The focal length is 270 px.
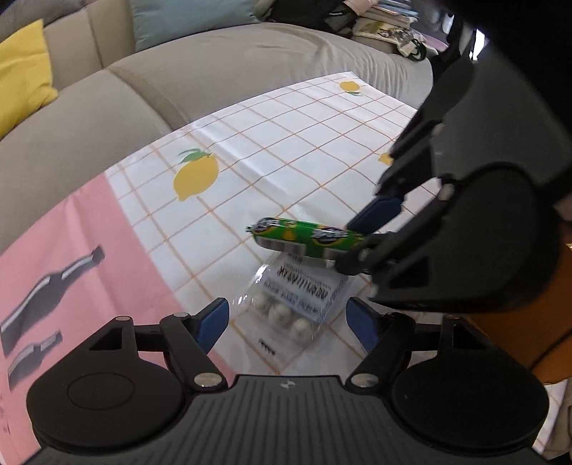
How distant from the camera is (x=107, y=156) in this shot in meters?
0.298

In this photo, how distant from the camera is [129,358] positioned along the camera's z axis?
61 mm

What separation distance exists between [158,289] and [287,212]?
0.429 feet

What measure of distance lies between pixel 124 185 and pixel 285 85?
32.4 centimetres

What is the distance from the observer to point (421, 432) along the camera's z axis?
0.039m

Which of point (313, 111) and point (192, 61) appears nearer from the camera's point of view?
point (313, 111)

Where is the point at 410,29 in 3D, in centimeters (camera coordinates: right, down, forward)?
(47.1, -79.9, 69.9)

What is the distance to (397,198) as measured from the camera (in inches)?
6.26

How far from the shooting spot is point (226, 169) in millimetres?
274

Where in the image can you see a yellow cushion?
(21, 72)

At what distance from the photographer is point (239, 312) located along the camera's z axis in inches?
7.36

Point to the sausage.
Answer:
(307, 238)

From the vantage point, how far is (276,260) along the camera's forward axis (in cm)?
19.1

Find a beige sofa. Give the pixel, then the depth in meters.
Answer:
[179,79], 0.425 meters

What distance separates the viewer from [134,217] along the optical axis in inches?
9.16

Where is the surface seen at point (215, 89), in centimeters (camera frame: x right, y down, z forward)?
(-12.4, -25.9, 40.0)

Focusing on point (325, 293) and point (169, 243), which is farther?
point (169, 243)

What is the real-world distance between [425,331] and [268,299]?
114 millimetres

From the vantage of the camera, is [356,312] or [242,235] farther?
[242,235]

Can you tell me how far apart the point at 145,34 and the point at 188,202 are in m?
0.780
